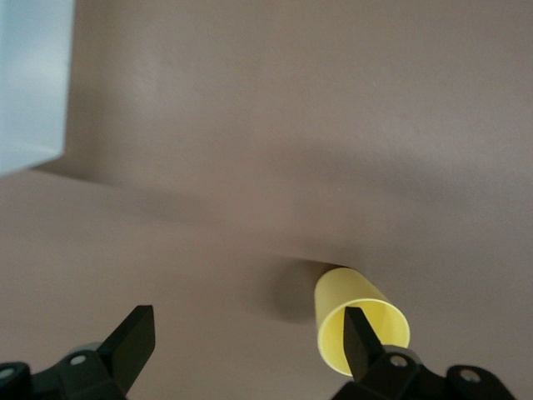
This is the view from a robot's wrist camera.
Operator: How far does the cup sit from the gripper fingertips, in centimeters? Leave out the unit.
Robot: 14.4
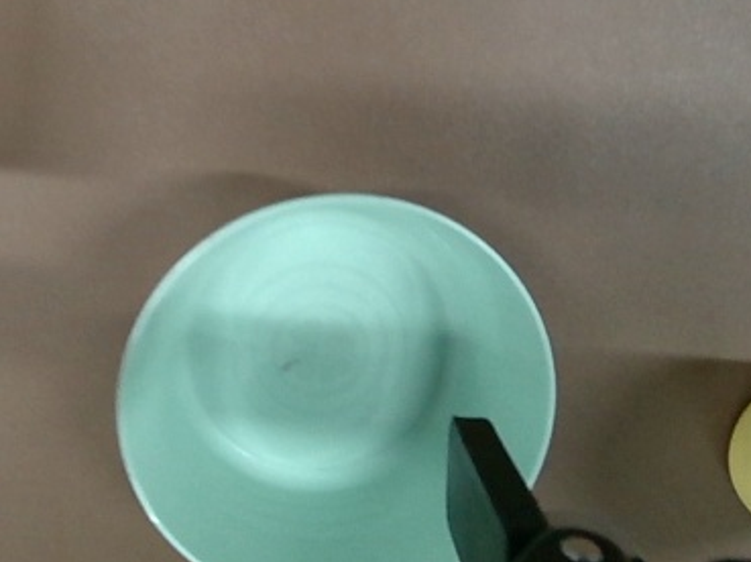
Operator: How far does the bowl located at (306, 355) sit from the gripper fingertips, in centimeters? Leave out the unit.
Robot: 9.4
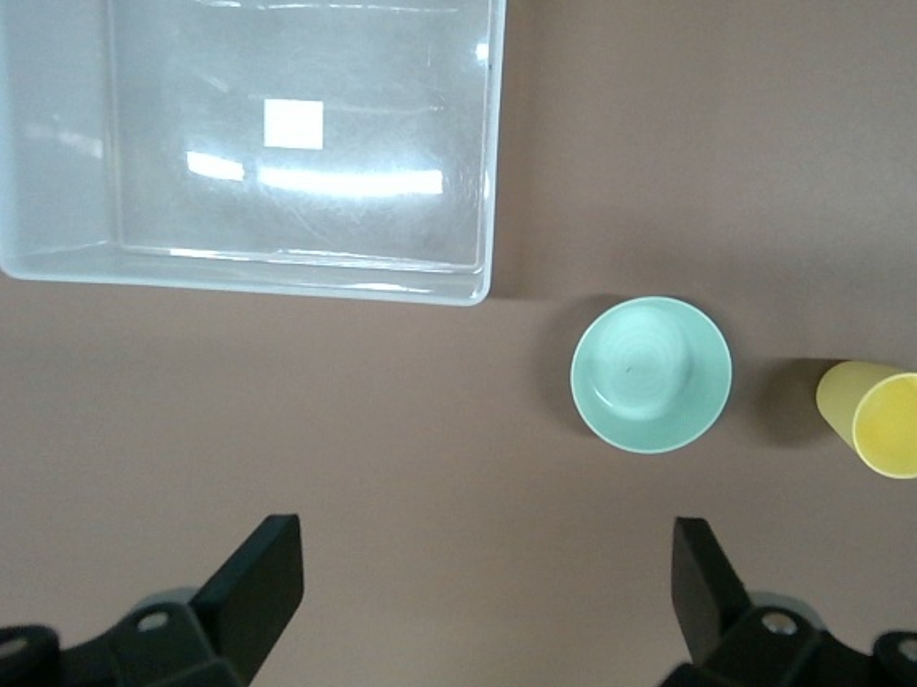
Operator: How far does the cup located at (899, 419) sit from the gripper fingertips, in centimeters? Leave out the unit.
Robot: 42.8
